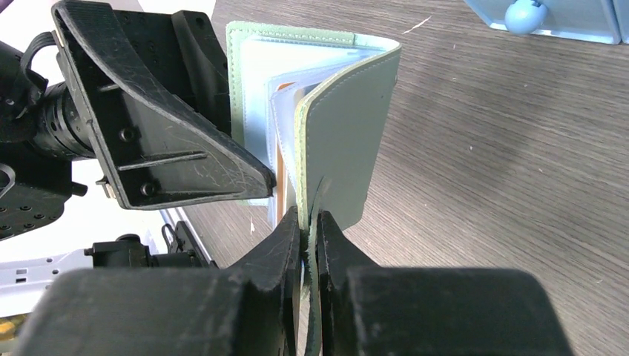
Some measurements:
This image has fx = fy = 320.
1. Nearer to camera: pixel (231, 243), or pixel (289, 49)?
pixel (289, 49)
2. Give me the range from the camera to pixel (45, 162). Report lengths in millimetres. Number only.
226
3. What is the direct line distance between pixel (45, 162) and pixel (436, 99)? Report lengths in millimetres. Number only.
289
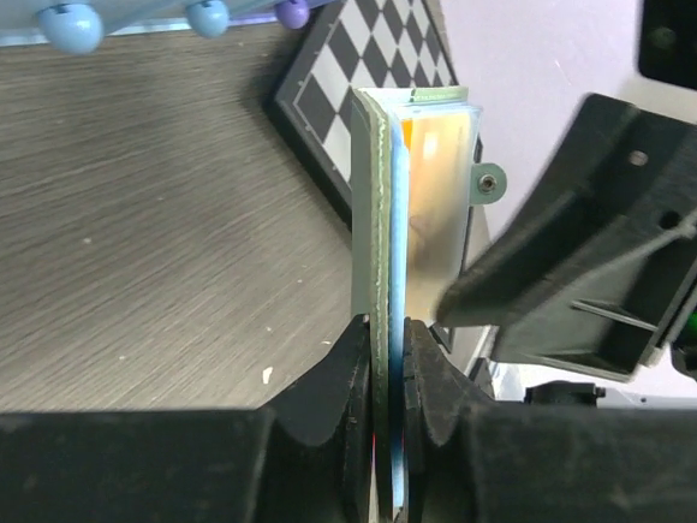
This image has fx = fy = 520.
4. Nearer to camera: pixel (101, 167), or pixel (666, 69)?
pixel (666, 69)
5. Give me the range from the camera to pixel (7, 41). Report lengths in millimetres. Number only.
208
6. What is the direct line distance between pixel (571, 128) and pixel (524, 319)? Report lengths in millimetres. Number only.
96
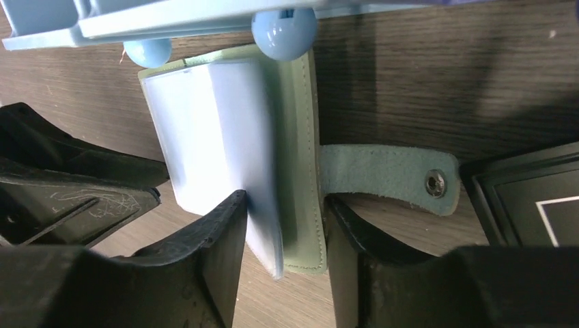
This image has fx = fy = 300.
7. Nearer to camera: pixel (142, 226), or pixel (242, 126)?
pixel (242, 126)
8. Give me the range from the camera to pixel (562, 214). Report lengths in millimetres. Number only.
78
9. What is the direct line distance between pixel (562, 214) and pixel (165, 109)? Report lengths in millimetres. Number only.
193
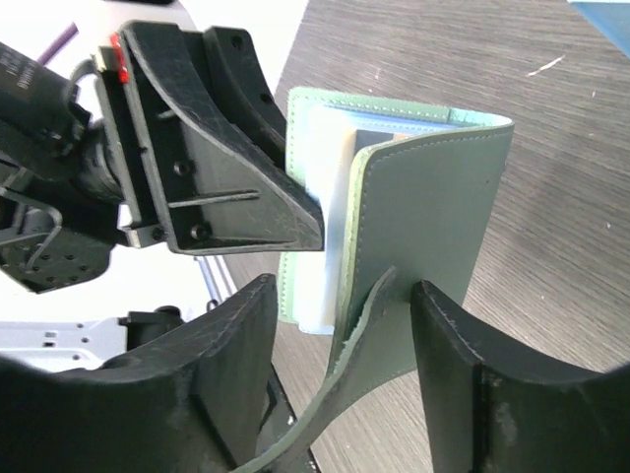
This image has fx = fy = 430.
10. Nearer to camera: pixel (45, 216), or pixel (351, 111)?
pixel (351, 111)
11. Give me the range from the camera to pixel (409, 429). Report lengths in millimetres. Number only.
303
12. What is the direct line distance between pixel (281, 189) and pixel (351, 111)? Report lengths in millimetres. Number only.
39
